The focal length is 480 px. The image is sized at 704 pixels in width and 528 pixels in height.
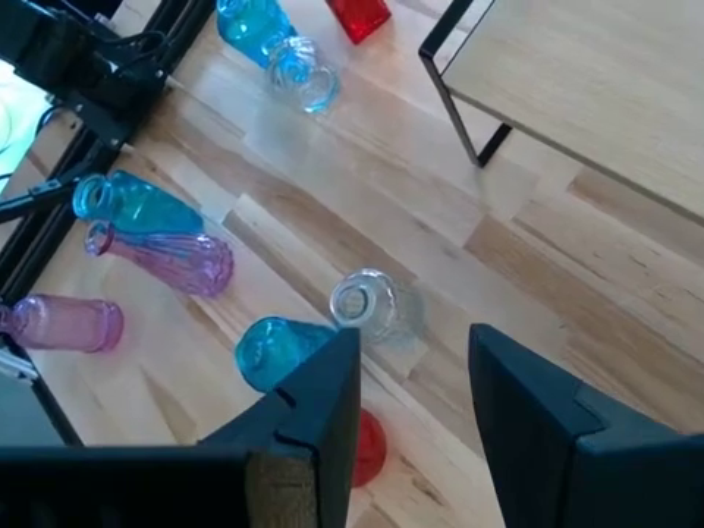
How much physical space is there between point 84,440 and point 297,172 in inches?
16.23

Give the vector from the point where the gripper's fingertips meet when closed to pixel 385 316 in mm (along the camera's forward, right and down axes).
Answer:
(251, 10, 21)

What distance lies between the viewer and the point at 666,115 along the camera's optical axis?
0.243 m

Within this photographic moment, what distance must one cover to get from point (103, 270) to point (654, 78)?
2.052 ft

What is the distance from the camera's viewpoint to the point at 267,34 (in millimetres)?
501

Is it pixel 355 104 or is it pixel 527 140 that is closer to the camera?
pixel 527 140

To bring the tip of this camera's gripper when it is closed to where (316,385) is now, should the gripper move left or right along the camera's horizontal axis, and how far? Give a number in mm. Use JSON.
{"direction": "left", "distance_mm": 20}

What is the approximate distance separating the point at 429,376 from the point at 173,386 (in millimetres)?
296

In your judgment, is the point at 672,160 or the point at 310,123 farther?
the point at 310,123

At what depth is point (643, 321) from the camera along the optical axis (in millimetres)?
355

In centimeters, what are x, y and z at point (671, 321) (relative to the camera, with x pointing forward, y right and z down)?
(34.7, 24.0, 4.4)

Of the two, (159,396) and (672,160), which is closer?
(672,160)

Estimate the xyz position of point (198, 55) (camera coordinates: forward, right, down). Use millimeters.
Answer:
(635, -203, -277)

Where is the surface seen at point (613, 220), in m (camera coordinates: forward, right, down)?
(0.377, 0.213, -0.035)

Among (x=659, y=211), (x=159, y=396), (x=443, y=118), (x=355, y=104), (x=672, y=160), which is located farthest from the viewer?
(x=159, y=396)

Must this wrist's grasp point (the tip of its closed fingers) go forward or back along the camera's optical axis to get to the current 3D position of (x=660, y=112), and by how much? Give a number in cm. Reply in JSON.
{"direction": "forward", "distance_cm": 13.6}

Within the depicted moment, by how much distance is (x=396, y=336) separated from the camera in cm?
43.8

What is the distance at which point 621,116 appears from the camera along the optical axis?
0.830 feet

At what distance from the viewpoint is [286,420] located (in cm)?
6.4

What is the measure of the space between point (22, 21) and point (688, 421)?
725mm

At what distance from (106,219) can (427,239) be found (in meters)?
0.313

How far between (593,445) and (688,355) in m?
0.359

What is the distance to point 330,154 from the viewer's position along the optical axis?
51.1 cm

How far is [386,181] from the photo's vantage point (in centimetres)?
47.5

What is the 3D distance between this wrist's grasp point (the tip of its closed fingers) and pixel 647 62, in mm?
242

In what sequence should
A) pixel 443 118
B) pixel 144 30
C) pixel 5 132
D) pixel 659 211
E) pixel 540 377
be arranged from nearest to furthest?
pixel 540 377 → pixel 659 211 → pixel 443 118 → pixel 144 30 → pixel 5 132

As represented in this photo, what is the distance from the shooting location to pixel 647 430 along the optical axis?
60 mm
